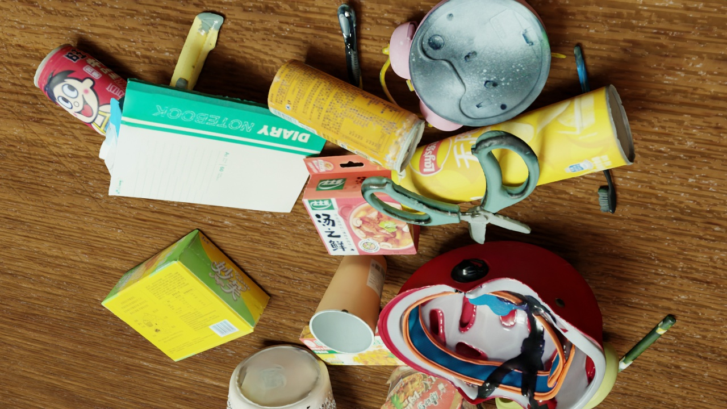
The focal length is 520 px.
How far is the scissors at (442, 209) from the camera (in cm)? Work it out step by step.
Opposite edges: (375, 208), (531, 148)
Physical span parallel to the image plane: about 15.1 cm
Span in pixels = sqrt((531 - 375)^2 + (208 - 148)^2) = 167 px
Depth = focal length * physical span / span in pixels = 520 * 15.1 / 167 = 47.0 cm
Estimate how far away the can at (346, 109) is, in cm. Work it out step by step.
Opposite edges: (272, 80), (416, 148)
Physical span parallel to the image plane: about 15.3 cm
Span in pixels = sqrt((416 - 272)^2 + (148 - 80)^2) = 159 px
Depth = focal length * physical span / span in pixels = 520 * 15.3 / 159 = 50.0 cm
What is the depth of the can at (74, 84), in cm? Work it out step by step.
Opposite edges: (37, 68), (109, 117)
Physical span parallel to the image plane: about 9.8 cm
Span in pixels = sqrt((109 - 37)^2 + (117 - 68)^2) = 87 px
Depth = focal length * physical span / span in pixels = 520 * 9.8 / 87 = 58.6 cm
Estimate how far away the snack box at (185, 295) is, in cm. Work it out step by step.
Opposite edges: (146, 259), (231, 340)
Physical span parallel to the image plane: about 17.8 cm
Span in pixels = sqrt((231 - 146)^2 + (340 - 259)^2) = 117 px
Depth = focal length * physical span / span in pixels = 520 * 17.8 / 117 = 79.1 cm
